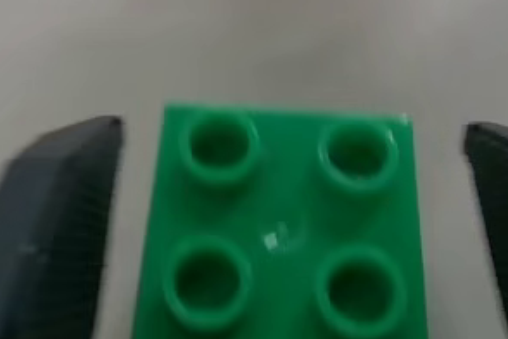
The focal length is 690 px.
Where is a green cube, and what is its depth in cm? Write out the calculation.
Position in the image: (282, 253)
Endpoints: (144, 256), (423, 272)
Size in pixels = sqrt((423 - 144)^2 + (272 - 256)^2) = 279 px
Physical size: about 3.4 cm
Distance = focal length * physical size / size in pixels = 690 * 3.4 / 279 = 8.4 cm
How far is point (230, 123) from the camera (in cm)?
8.9
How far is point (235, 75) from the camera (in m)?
0.139
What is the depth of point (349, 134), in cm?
8.9
